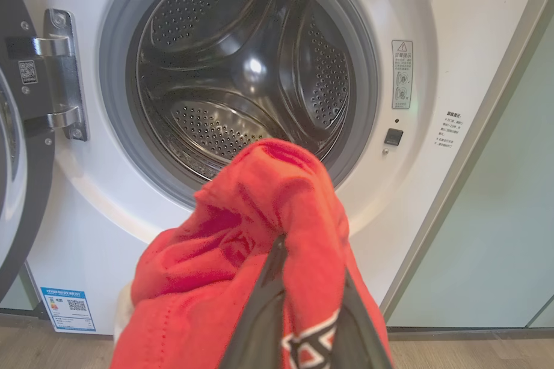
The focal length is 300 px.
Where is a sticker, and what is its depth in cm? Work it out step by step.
Pixel: (402, 45)
Edge pixels: (402, 40), (402, 109)
Span in pixels = 109 - 40 = 69 px
Physical span: about 8.1 cm
Distance from the camera = focal length * physical span / span in pixels = 300 * 8.1 / 69 = 35.2 cm
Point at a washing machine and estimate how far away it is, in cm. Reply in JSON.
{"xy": [129, 89], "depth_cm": 33.9}
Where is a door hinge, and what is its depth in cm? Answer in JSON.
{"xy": [52, 48], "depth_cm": 29.3}
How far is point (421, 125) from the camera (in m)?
0.399
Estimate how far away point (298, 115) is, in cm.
38.0
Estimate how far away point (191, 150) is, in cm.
39.3
